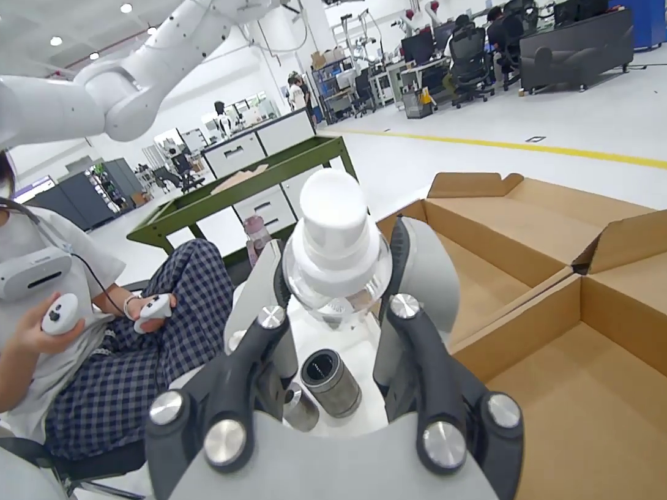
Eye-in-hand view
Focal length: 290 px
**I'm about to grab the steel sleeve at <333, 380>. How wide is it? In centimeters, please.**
4.8 cm

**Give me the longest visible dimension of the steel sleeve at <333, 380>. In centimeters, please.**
8.6 cm

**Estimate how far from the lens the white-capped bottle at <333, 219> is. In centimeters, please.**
8.1 cm

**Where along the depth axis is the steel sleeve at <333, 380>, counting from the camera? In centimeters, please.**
32.0 cm

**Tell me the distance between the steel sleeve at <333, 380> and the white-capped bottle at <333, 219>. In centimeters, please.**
28.7 cm

